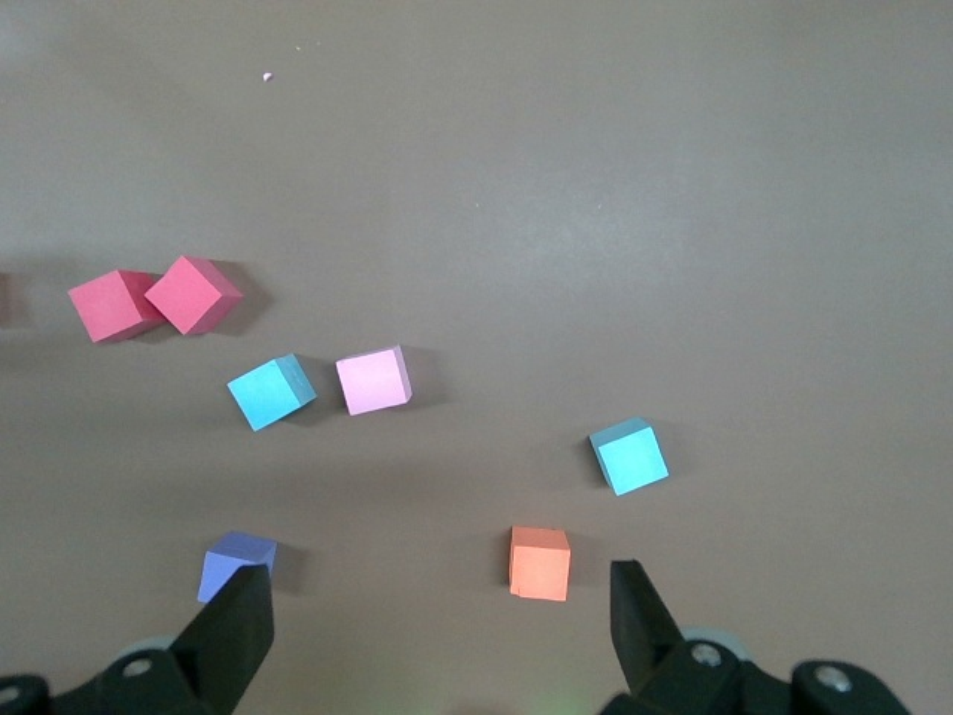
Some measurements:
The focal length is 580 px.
Determine whether the orange block is narrower than 3.2 cm. (yes/no) no
